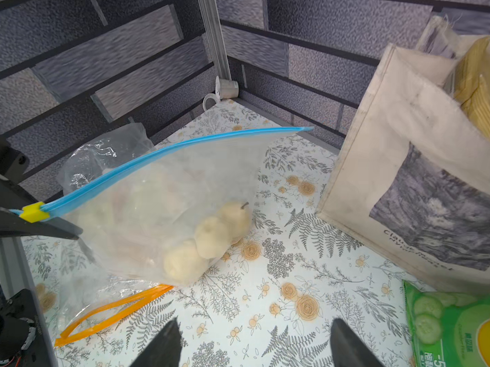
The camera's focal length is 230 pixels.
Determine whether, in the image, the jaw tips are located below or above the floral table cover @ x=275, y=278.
The jaw tips appear below the floral table cover @ x=275, y=278 in the image.
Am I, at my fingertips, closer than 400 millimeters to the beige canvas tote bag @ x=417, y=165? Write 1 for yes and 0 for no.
1
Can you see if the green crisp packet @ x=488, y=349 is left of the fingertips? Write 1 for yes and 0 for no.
0
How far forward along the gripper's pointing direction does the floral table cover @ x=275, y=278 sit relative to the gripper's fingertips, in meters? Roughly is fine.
0.27 meters ahead.
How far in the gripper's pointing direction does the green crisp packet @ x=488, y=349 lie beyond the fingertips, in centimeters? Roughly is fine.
About 11 centimeters, forward only.
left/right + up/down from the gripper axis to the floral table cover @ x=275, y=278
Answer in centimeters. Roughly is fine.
Move 4 centimeters right and 23 centimeters down.
